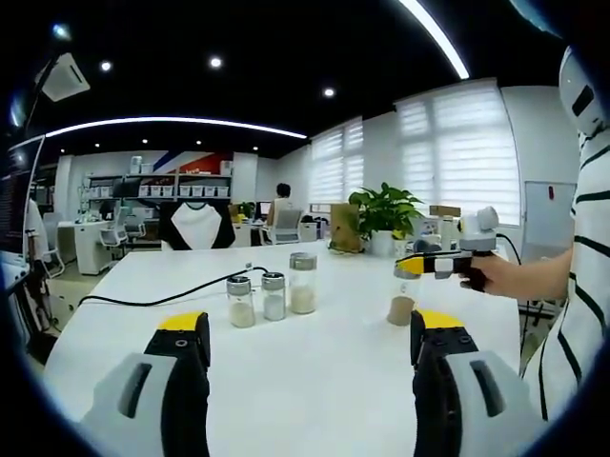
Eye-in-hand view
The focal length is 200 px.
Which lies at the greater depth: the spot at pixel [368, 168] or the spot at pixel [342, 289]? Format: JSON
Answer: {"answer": "spot at pixel [368, 168]"}
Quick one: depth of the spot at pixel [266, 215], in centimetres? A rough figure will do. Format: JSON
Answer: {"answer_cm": 341}
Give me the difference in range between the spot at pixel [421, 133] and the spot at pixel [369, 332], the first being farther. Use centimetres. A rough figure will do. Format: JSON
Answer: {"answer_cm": 188}
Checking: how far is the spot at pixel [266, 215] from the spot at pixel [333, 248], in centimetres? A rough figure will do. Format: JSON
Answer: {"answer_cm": 252}
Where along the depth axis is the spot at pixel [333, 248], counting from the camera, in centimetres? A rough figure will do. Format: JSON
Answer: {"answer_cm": 108}
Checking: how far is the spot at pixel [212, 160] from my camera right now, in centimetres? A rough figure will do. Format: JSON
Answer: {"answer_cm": 465}
